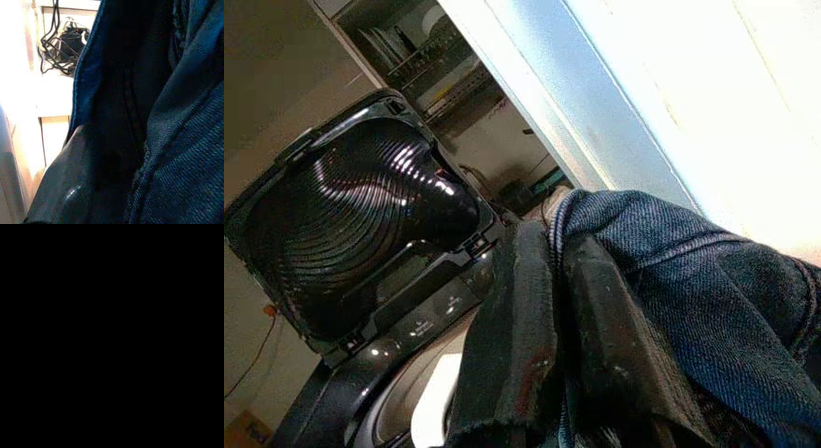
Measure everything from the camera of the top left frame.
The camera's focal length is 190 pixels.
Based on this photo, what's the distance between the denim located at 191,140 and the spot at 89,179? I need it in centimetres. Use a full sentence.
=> Taking depth into account, the denim located at 191,140 and the spot at 89,179 are 3.6 cm apart.
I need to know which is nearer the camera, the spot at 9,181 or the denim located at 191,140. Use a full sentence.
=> Depth-wise, of the spot at 9,181 and the denim located at 191,140, the nearer is the denim located at 191,140.
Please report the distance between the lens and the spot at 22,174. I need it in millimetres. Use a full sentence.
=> The spot at 22,174 lies at roughly 189 mm from the camera.
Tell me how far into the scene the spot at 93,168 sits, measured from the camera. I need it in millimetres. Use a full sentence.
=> The spot at 93,168 sits 69 mm from the camera.
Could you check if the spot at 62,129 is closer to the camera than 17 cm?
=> No.
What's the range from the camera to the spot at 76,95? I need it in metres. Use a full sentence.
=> The spot at 76,95 lies at roughly 0.099 m from the camera.
